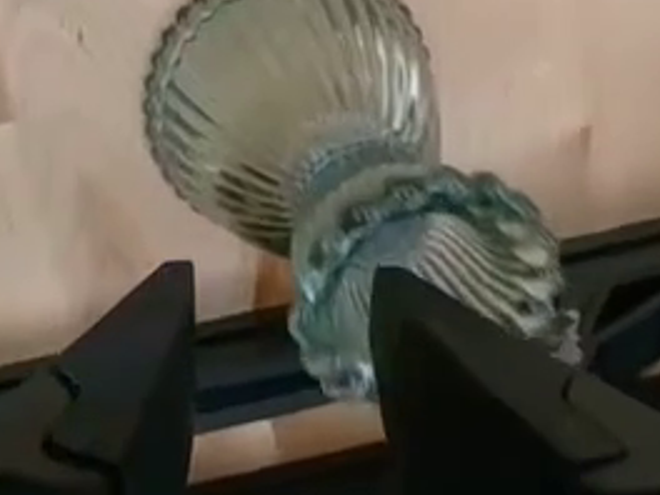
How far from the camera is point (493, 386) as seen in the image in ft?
0.253

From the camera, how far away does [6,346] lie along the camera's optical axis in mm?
196

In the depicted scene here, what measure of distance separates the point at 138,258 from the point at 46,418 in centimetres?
13.3

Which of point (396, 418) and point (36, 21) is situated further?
point (36, 21)

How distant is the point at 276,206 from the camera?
0.530ft

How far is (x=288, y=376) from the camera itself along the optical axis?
0.203 m

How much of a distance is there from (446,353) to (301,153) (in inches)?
3.21

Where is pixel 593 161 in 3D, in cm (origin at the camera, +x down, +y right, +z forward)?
(-2.2, 6.5, 21.4)

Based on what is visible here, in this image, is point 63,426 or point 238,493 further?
point 238,493

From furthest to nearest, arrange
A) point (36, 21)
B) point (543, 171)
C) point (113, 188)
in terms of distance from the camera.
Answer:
1. point (543, 171)
2. point (113, 188)
3. point (36, 21)

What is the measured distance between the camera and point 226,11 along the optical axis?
167mm

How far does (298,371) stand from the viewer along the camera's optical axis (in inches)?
7.99

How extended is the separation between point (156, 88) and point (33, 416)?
12.0cm

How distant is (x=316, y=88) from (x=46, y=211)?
0.070m

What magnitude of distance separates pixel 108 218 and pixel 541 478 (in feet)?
0.455

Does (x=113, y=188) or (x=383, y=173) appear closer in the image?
(x=383, y=173)

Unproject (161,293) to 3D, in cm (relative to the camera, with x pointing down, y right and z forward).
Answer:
(0.5, -1.9, 9.2)

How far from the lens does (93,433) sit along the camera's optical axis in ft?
0.205

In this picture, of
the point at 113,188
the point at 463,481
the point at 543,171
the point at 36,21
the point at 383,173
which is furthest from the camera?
the point at 543,171

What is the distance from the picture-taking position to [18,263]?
0.611 feet

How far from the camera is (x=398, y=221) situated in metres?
0.132

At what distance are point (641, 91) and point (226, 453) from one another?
0.456 feet

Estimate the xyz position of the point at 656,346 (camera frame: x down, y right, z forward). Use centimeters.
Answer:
(2.3, 7.6, 20.7)
